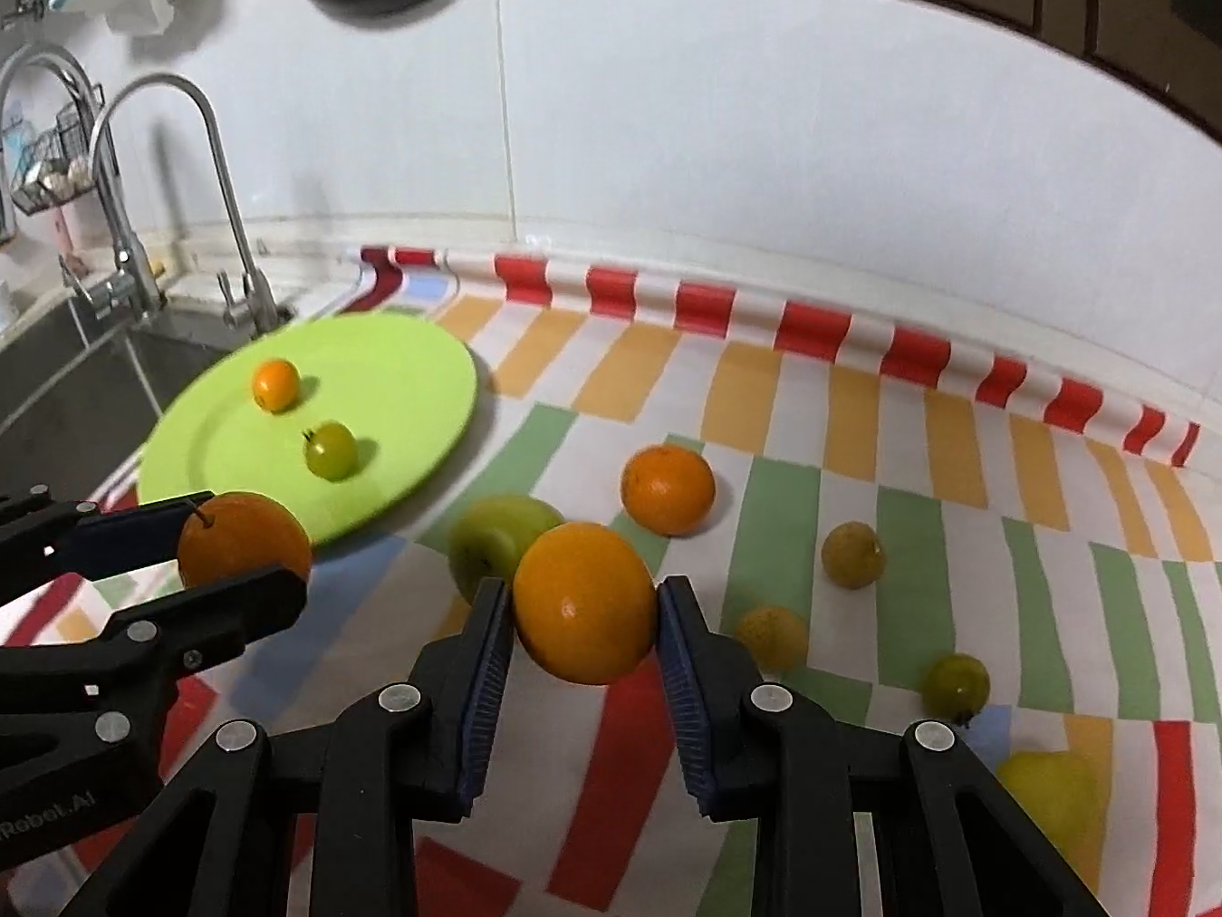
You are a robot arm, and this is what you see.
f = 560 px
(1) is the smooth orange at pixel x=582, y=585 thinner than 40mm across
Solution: yes
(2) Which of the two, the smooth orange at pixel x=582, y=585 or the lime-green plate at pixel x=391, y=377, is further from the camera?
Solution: From the camera's viewpoint, the farther of the smooth orange at pixel x=582, y=585 and the lime-green plate at pixel x=391, y=377 is the lime-green plate.
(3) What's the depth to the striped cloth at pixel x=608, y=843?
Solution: From the lens, the striped cloth at pixel x=608, y=843 is about 0.147m away.
